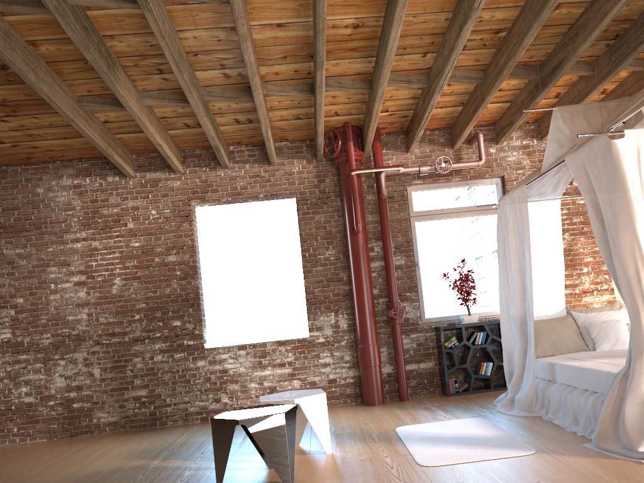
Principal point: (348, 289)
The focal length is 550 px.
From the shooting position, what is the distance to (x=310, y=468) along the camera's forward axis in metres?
4.07

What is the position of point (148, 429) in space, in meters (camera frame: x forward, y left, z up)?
(6.62, 2.40, -1.67)

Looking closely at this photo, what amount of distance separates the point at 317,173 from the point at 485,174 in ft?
7.13

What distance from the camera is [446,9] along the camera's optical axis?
180 inches

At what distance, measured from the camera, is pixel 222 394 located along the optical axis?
6794 millimetres

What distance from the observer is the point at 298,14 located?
14.4 feet

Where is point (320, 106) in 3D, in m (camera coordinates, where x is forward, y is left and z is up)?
(5.49, 0.30, 1.81)

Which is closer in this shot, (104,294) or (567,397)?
(567,397)

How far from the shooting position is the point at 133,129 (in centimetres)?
616

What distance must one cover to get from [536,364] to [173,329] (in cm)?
424

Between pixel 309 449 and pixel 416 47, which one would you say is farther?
pixel 416 47

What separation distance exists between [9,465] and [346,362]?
368cm

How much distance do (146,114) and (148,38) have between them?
44.1 inches

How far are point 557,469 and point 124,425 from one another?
520cm

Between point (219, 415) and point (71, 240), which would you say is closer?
point (219, 415)

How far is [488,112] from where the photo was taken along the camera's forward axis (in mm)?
6813

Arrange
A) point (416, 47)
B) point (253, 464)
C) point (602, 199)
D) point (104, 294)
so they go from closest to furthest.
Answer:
1. point (602, 199)
2. point (253, 464)
3. point (416, 47)
4. point (104, 294)

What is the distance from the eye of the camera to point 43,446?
20.5 ft

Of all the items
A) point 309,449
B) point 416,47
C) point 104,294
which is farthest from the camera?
point 104,294

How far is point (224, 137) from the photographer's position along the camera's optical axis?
6.67 meters

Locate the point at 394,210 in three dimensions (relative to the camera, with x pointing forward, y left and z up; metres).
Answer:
(7.06, -0.56, 1.00)

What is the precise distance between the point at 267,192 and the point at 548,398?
162 inches

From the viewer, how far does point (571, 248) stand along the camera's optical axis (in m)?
7.18
